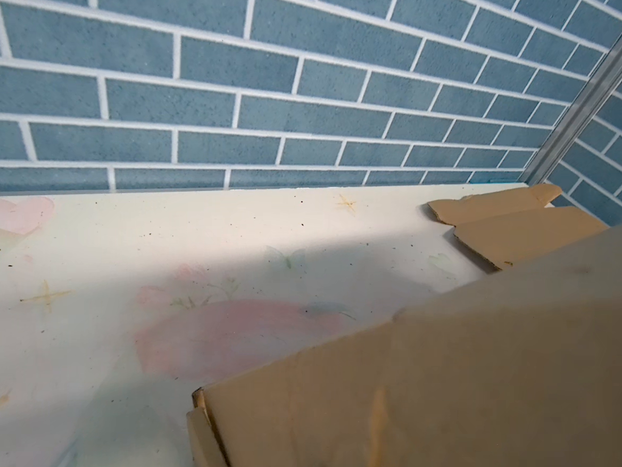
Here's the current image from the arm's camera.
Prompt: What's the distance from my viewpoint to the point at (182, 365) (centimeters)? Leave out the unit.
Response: 24.2

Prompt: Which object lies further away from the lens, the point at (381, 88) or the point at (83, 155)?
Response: point at (381, 88)

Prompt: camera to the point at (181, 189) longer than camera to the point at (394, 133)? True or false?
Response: false

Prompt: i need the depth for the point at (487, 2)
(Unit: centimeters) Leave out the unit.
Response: 47.6

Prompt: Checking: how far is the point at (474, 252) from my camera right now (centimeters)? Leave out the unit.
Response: 46.5

